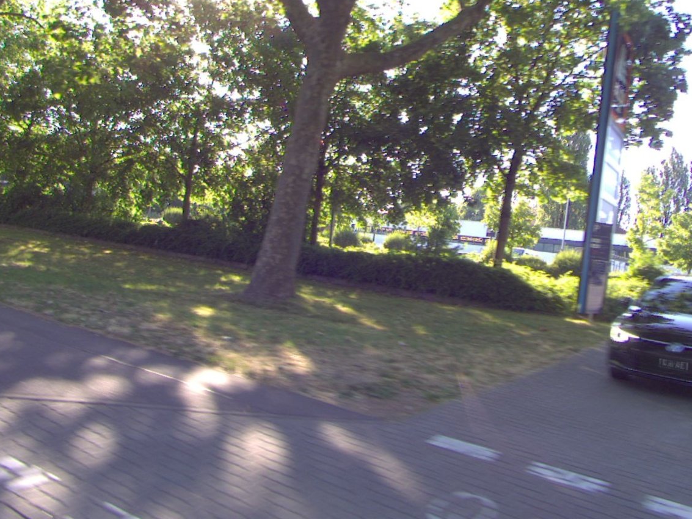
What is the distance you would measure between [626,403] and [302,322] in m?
4.94

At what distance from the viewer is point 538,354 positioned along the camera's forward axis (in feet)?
30.5

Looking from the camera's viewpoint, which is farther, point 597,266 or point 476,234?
point 476,234

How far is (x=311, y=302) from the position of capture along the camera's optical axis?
11723 millimetres

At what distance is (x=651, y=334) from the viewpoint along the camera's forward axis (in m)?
7.34

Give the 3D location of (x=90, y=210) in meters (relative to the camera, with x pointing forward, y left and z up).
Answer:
(31.26, 13.02, 2.42)

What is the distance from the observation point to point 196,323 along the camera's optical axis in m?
8.05

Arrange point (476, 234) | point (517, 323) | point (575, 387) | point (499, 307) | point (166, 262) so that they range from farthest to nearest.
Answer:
point (476, 234) > point (166, 262) > point (499, 307) > point (517, 323) > point (575, 387)

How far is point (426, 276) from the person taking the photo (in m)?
17.3

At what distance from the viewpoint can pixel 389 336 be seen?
365 inches

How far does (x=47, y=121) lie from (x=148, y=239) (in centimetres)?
1217

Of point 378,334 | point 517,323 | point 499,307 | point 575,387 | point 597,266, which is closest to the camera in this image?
point 575,387

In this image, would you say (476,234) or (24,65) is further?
(476,234)

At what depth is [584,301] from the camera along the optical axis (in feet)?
49.9

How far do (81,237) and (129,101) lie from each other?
644 cm

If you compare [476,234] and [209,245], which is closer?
[209,245]

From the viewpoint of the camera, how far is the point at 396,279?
58.7 feet

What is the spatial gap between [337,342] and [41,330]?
11.4 feet

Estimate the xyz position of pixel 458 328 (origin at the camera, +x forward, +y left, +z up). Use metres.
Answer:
(11.02, -2.08, -1.21)

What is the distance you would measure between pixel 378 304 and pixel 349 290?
4.08m

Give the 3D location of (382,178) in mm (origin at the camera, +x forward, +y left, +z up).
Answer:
(21622, -1308, 2797)

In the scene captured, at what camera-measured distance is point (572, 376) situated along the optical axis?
7869mm

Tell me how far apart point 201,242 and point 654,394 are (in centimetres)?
1760
